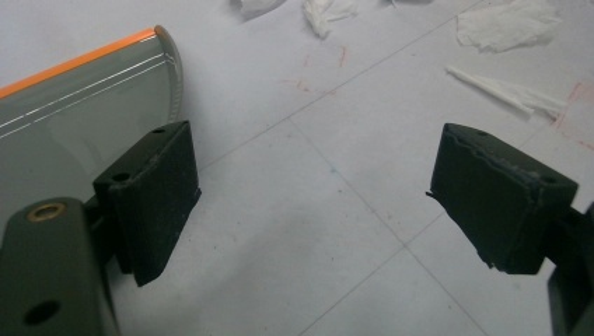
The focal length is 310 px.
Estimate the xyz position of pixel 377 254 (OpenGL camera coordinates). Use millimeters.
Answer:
(37, -39, -139)

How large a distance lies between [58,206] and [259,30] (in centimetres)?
18.5

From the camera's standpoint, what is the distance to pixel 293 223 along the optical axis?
14.7cm

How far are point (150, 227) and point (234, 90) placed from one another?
134mm

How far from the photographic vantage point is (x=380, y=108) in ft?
0.585

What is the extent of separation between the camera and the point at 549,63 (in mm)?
189

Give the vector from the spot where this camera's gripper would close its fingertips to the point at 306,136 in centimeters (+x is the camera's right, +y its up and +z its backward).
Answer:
(0.0, 1.3, -6.3)

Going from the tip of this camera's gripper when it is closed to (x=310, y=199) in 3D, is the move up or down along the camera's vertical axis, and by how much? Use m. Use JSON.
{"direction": "down", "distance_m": 0.020}

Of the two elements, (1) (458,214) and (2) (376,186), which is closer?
(1) (458,214)

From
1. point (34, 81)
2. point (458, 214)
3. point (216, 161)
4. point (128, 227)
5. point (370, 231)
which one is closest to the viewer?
point (128, 227)

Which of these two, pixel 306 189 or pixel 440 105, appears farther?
pixel 440 105

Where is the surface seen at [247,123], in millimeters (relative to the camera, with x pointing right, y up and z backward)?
(-29, 26, -177)

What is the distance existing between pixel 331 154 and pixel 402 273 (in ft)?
0.224

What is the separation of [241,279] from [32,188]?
0.409ft

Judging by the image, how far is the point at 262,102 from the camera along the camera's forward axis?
184 millimetres

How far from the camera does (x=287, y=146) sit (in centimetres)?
16.8

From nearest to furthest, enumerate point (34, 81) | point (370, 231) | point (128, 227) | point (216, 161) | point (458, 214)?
1. point (128, 227)
2. point (458, 214)
3. point (370, 231)
4. point (216, 161)
5. point (34, 81)

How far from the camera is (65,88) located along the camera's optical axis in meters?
0.191

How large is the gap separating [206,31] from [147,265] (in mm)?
192

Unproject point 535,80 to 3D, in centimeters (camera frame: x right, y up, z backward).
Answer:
(14.5, 5.3, -18.3)

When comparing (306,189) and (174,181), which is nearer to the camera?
(174,181)

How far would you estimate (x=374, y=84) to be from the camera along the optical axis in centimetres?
18.7

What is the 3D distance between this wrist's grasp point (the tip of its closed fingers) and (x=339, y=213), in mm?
51

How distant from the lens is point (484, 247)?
0.082 meters

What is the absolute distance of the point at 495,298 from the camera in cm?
12.7

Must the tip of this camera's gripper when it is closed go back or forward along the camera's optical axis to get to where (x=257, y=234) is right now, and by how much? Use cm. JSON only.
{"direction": "forward", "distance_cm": 3.8}

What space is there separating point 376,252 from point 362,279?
1.4 cm
